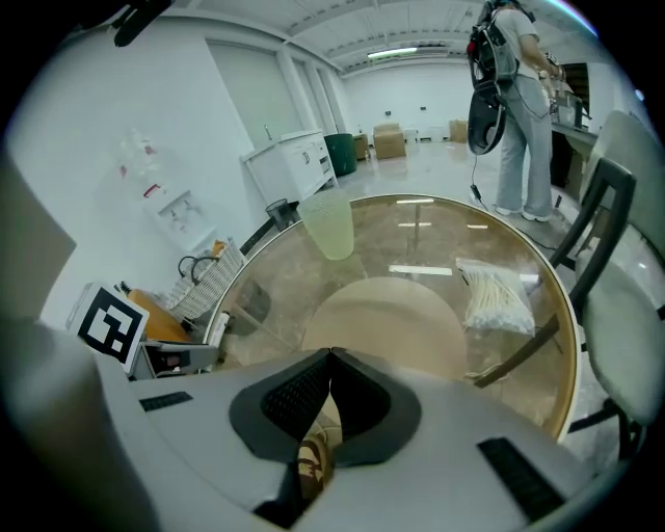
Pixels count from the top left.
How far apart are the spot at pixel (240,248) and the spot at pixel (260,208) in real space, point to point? The distance is about 1.7 ft.
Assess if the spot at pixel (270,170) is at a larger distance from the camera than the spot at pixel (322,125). No
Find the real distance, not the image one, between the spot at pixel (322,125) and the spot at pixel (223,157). About 9.5 ft apart.
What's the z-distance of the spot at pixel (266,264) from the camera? Looks like 1.2 ft.
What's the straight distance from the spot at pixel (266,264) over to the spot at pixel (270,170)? About 4.6 ft apart.
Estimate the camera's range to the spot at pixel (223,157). Depth: 3.6 ft.
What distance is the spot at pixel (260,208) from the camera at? I'd say 5.1 ft.
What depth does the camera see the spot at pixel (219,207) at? Approximately 3.8 ft.
